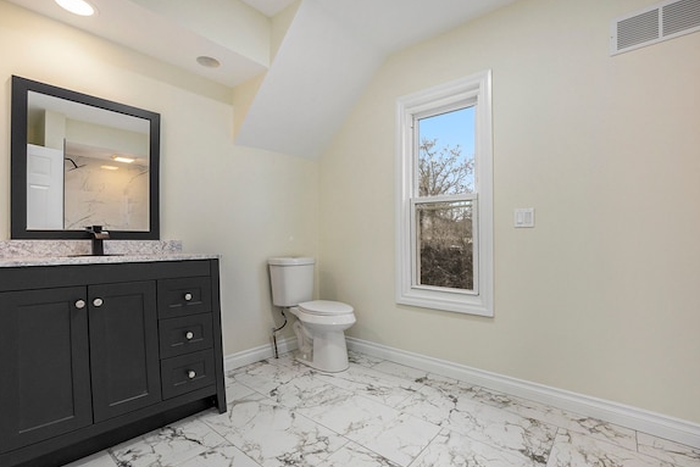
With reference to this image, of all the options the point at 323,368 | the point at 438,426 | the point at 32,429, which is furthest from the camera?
the point at 323,368

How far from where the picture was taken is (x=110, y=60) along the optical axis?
2.04 metres

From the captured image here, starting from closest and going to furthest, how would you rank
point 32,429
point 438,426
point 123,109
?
point 32,429, point 438,426, point 123,109

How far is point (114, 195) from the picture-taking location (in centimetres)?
203

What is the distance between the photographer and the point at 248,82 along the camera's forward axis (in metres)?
2.51

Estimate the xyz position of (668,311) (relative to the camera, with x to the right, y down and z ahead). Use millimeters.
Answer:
(1572, 385, 1649)

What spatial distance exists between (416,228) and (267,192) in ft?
4.18

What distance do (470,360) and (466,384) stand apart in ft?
0.54

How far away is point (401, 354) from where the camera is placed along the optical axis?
2.65m

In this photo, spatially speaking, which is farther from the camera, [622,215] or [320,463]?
[622,215]

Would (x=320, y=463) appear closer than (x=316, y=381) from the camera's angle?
Yes

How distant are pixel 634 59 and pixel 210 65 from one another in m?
2.50

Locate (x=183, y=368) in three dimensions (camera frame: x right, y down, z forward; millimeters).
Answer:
(-889, 724, 1804)

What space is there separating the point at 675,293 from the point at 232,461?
2.24m

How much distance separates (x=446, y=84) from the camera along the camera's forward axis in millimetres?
2417

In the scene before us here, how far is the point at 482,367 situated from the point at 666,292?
1.08 metres

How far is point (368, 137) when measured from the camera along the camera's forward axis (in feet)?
9.46

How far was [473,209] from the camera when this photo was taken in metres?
2.37

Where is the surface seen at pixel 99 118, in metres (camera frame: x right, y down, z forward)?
(-1.46, -0.67, 1.99)

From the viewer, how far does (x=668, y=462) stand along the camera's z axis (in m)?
1.47

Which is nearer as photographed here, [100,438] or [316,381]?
[100,438]

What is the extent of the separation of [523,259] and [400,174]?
1.09 metres

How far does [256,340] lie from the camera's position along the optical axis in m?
2.74
